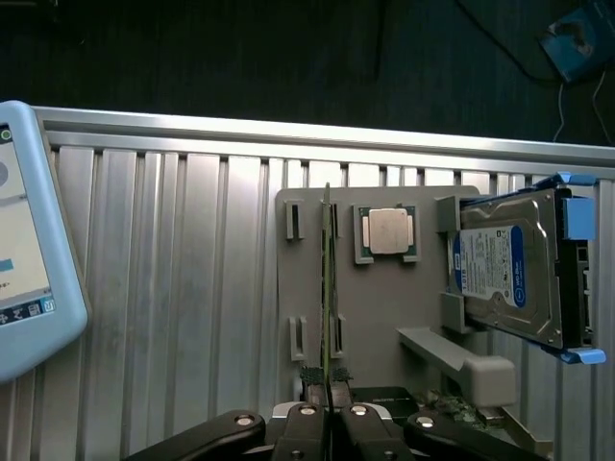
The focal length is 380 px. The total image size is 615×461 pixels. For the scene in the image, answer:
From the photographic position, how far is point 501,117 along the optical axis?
1.306 m

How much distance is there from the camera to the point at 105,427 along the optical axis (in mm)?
348

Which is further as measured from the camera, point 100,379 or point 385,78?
point 385,78

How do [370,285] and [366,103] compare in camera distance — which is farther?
[366,103]

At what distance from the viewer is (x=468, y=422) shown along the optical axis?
0.991 feet

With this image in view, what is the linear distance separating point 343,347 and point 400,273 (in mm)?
92

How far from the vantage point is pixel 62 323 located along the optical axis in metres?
0.310

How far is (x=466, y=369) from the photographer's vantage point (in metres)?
0.243

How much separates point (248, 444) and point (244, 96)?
124.9 cm

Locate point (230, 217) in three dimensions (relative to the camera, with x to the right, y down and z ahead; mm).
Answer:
(-75, -17, 370)

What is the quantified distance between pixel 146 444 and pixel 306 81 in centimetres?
114.8

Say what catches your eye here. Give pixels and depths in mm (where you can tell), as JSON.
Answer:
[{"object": "ram", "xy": [327, 279]}, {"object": "grey holder plate", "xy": [384, 318], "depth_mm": 370}, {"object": "silver hard drive", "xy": [504, 274], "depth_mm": 282}, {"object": "square silver processor", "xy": [386, 231], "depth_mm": 360}]

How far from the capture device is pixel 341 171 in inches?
15.14

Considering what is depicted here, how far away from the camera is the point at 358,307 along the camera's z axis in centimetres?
36.8

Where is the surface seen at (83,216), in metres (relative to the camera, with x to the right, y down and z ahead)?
(-0.212, -0.017, 0.356)

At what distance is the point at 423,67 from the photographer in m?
1.286

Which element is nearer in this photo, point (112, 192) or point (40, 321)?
point (40, 321)

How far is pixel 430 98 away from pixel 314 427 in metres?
1.359
